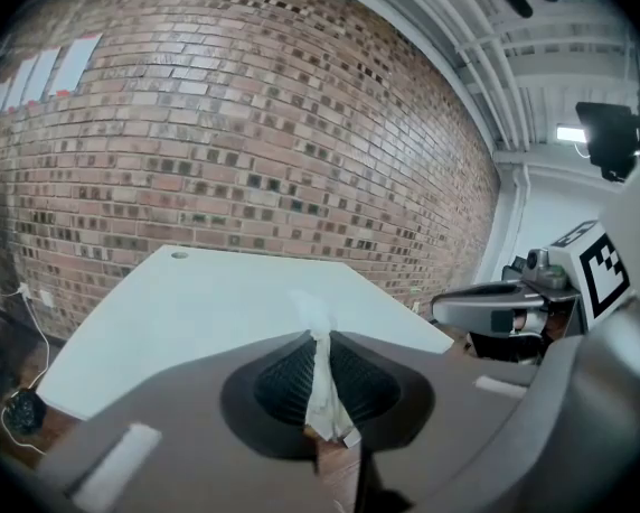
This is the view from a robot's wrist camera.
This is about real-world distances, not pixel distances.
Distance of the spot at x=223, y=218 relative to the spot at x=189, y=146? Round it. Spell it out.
twenty-nine centimetres
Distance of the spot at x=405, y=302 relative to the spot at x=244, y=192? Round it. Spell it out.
one hundred thirty-nine centimetres
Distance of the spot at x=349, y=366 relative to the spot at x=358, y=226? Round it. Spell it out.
eighty-one centimetres
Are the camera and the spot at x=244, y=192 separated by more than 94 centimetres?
no
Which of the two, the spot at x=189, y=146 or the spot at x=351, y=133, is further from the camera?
the spot at x=351, y=133
